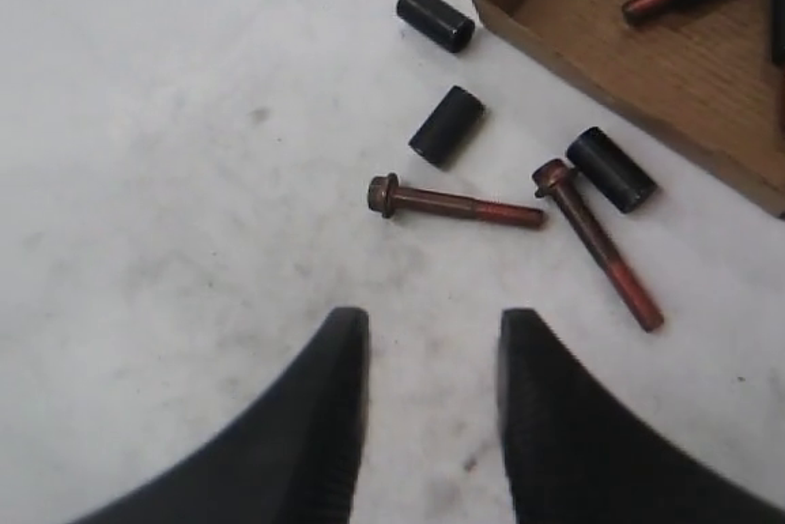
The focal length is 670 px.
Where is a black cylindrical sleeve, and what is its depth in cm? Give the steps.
Pixel: (448, 124)
Endpoints: (424, 158), (473, 96)
Size in the image = sqrt((473 - 424)^2 + (158 - 96)^2) = 79 px
True size: about 3.3 cm
Distance from the camera = focal length * true size / size in the image = 670 * 3.3 / 79 = 28.0 cm
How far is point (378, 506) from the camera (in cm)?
26.5
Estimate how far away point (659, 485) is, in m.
0.068
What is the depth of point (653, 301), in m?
0.257
